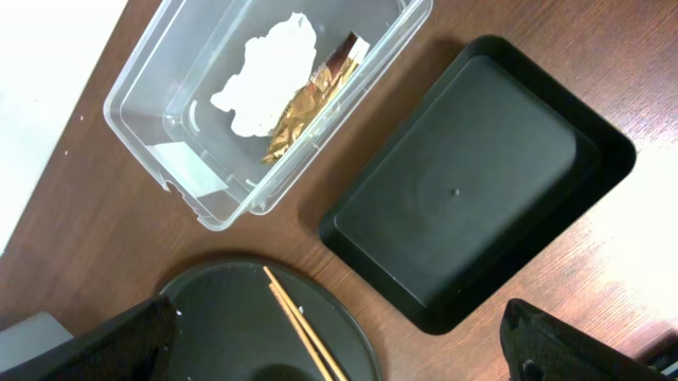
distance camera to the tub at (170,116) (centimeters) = 44
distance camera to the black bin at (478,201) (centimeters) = 38
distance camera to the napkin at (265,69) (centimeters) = 36
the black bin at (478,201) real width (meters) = 0.20
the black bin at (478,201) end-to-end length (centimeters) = 29
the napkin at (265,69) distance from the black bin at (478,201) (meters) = 0.27
